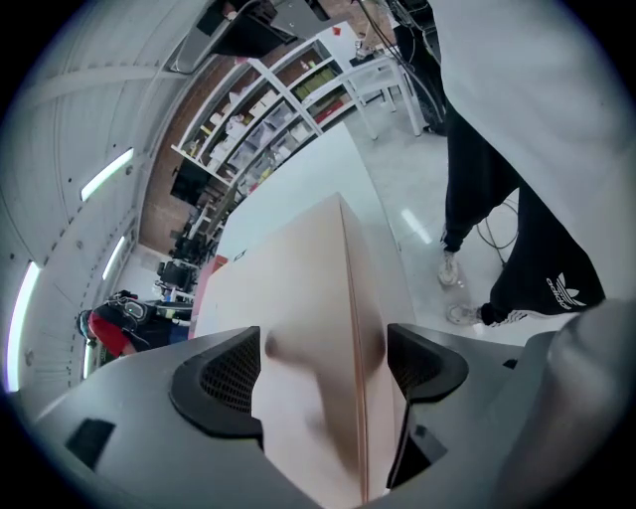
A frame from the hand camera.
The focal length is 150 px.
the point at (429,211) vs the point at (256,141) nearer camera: point at (429,211)
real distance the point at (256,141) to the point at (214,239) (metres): 3.35
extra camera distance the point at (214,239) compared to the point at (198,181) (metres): 1.38
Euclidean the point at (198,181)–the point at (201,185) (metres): 0.13
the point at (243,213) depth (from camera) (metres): 0.50
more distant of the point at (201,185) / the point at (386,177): point at (201,185)
